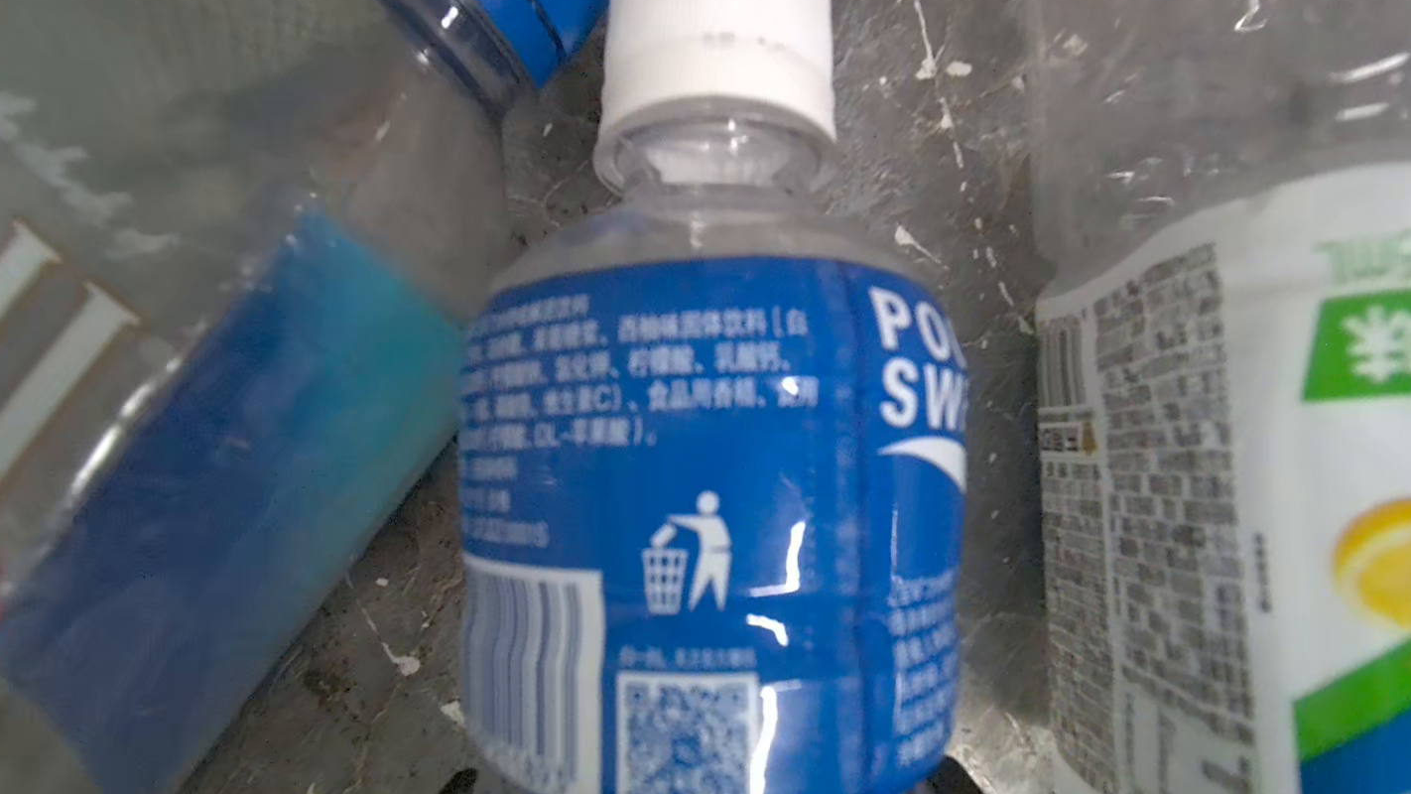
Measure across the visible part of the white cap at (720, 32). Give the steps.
Actual span ≈ 2.8 cm
Opposite edges: (606, 37), (830, 29)
Apparent span = sqrt((830 - 606)^2 + (37 - 29)^2) = 224 px
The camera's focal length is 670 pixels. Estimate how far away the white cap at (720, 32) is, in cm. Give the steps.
Depth = focal length * actual span / apparent span = 670 * 2.8 / 224 = 8.4 cm
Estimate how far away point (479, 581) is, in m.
0.070
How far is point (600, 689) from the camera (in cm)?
5.9
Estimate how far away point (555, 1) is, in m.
0.092
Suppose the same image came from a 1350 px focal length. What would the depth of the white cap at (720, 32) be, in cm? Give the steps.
Depth = focal length * actual span / apparent span = 1350 * 2.8 / 224 = 16.9 cm
